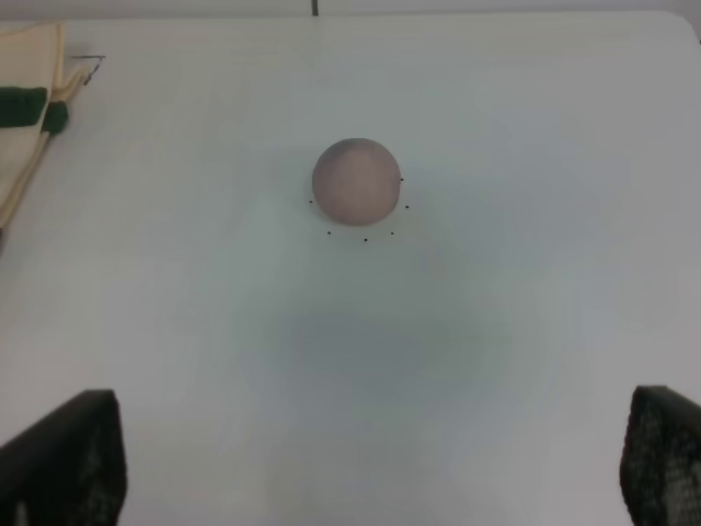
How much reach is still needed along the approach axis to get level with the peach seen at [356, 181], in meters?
Still 0.335m.

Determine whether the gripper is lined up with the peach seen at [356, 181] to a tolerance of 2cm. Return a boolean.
False

